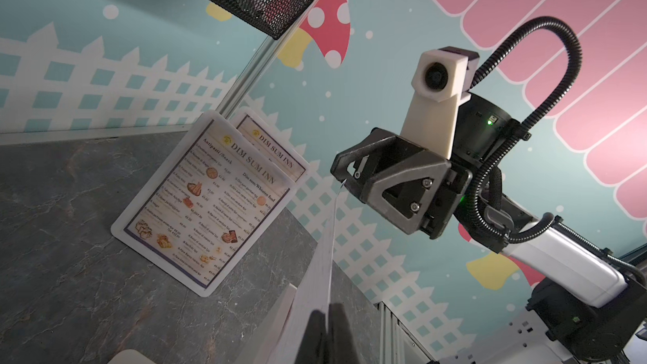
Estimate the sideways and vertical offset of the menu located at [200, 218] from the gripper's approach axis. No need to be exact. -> left 7 inches, down 6 inches
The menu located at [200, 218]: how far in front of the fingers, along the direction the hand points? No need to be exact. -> roughly 10 inches
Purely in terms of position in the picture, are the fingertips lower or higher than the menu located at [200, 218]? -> lower
